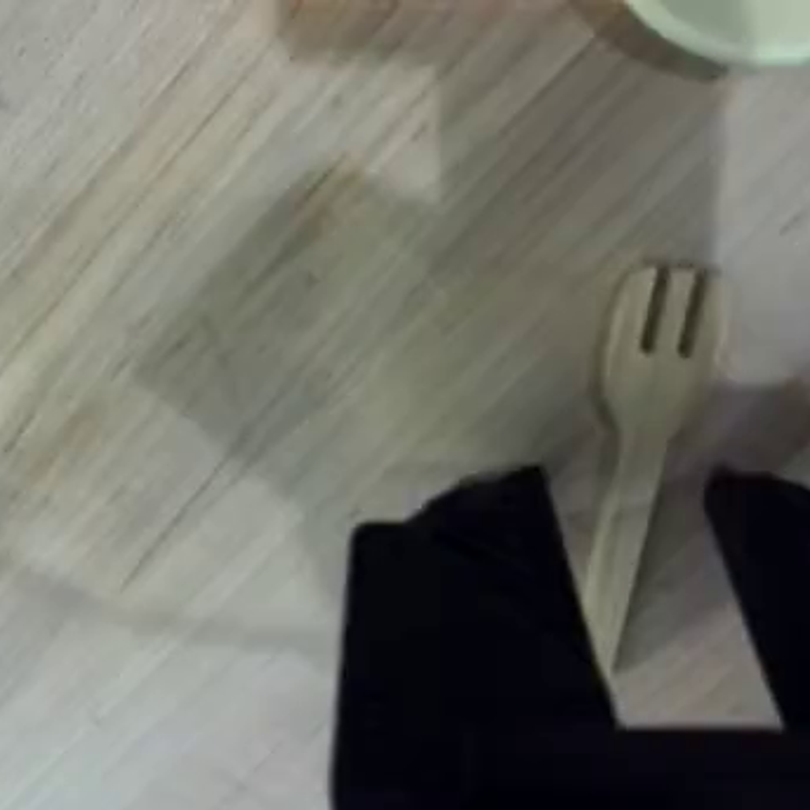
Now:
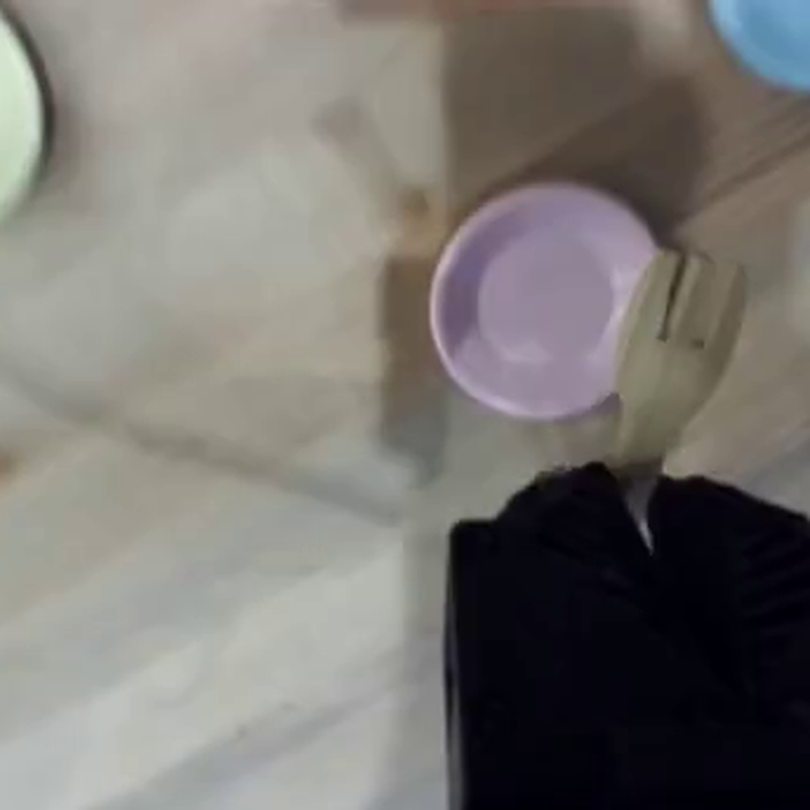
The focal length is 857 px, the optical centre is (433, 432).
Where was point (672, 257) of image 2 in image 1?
moved
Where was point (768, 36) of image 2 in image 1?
out of view
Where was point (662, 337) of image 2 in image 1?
moved
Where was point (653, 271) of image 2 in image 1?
moved
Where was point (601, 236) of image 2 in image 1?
out of view
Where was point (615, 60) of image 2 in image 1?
out of view
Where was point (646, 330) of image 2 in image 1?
moved
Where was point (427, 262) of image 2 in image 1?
out of view
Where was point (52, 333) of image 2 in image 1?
out of view
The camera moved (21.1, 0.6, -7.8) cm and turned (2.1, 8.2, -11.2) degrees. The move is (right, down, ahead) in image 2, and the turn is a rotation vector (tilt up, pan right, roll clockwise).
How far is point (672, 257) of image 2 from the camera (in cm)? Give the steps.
In image 1: it moved, so can't triangulate
Estimated depth ≈ 19.5 cm
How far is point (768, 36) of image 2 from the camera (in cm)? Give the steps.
In image 1: out of view, so can't triangulate
Estimated depth ≈ 26.1 cm
